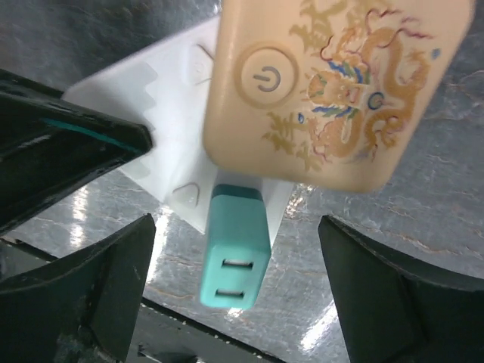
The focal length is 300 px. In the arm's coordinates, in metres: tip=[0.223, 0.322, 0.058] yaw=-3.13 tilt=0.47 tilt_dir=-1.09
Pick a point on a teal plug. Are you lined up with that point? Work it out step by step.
Teal plug: pixel (237, 256)
Going straight down, the gripper lands at: (236, 223)
Gap right in the picture ≈ 0.008 m
Gap up in the picture ≈ 0.003 m
Picture right, in the arm's axes = (cos(yaw), sin(yaw)) = (cos(-3.13), sin(-3.13)) = (-1.000, -0.012)
Picture up, in the arm's axes = (-sin(yaw), cos(yaw)) = (0.012, -1.000)
Move = gap right * picture right + gap up * picture up = 0.008 * (-1.000, -0.012) + 0.003 * (0.012, -1.000) = (-0.008, -0.003) m
Goal = tip + move = (0.223, 0.322) + (-0.008, -0.003) = (0.215, 0.319) m
Length of the move = sqrt((-0.008)^2 + (-0.003)^2) = 0.009 m
Lined up (within 0.02 m)? 0.009 < 0.02, so yes
